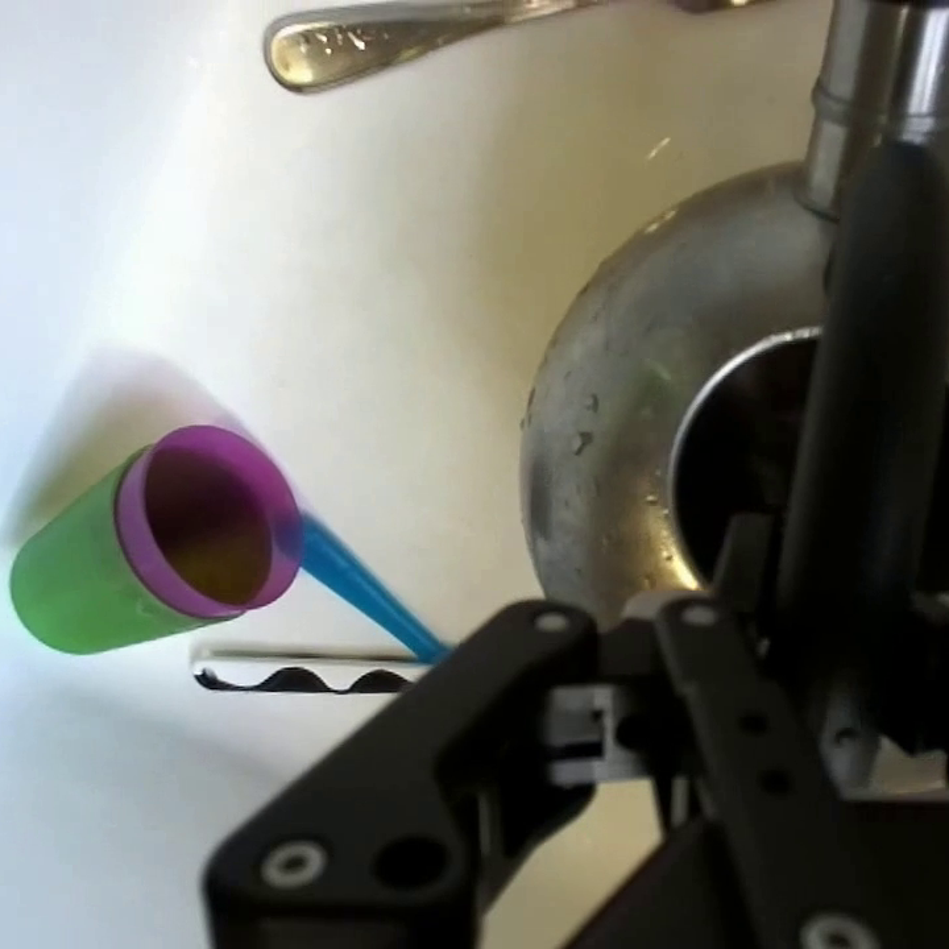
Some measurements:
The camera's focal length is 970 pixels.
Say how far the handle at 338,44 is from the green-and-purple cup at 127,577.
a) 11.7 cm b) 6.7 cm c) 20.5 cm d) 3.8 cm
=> c
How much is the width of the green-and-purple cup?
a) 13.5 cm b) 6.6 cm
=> b
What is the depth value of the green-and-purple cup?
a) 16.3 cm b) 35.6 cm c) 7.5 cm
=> b
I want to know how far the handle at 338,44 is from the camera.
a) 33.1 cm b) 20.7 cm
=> a
